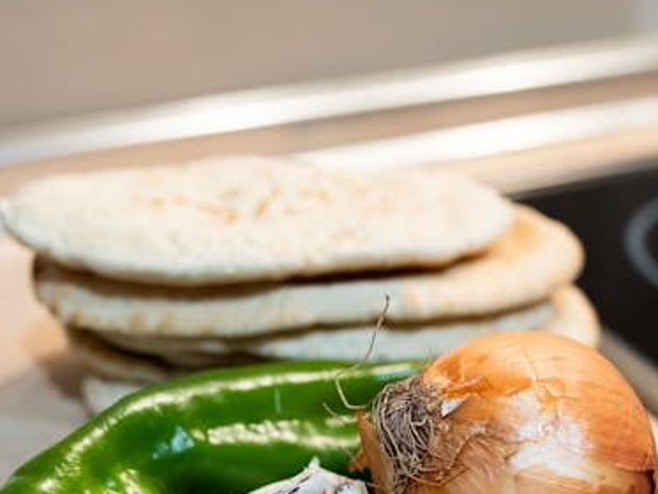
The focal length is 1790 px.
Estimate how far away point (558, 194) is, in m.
0.747
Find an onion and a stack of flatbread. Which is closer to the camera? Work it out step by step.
Onion: at (512, 464), depth ≈ 47.8 cm
Stack of flatbread: at (286, 267), depth ≈ 54.3 cm
Comparison: 47.8 < 54.3
Closer to the camera: onion
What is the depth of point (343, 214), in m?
0.568
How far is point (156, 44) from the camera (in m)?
0.753
